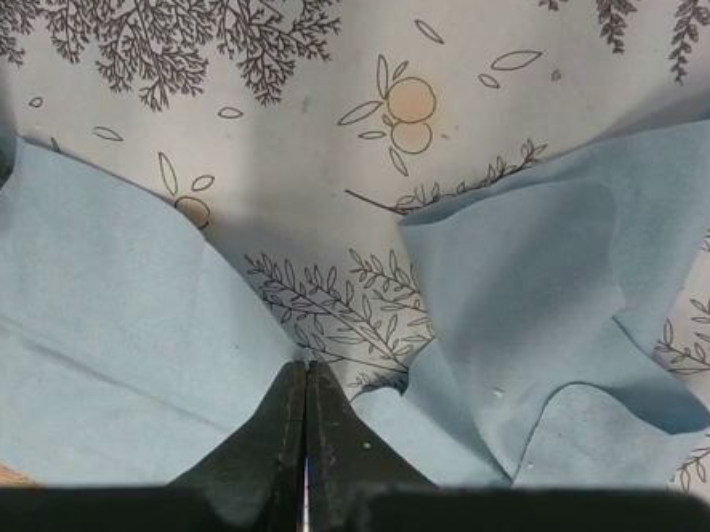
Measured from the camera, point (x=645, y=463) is 0.15 meters away.
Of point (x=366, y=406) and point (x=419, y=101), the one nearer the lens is point (x=419, y=101).
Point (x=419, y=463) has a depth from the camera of 0.18 meters.
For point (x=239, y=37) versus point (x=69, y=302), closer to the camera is point (x=239, y=37).
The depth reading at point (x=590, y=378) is 0.15 meters.
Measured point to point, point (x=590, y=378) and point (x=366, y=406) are 0.06 meters apart.
